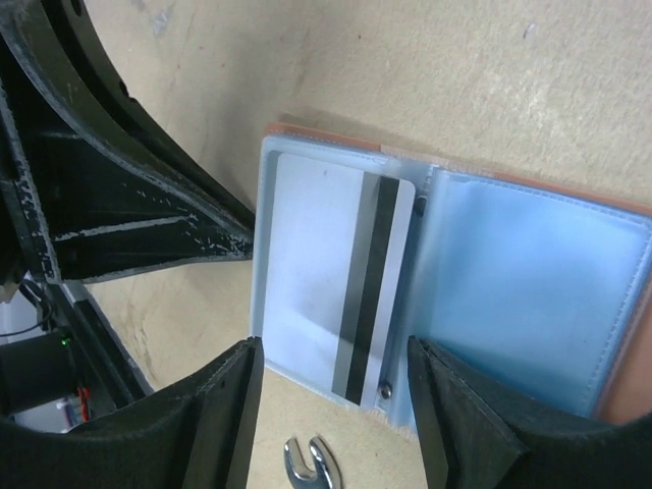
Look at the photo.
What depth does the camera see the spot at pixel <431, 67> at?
13.9 centimetres

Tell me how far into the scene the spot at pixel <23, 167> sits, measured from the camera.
14.4 centimetres

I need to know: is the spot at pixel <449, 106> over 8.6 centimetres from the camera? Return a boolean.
True

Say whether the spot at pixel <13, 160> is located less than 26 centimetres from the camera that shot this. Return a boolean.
True

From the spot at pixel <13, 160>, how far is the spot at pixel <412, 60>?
13.1 centimetres

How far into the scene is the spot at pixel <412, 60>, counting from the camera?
14.3 centimetres

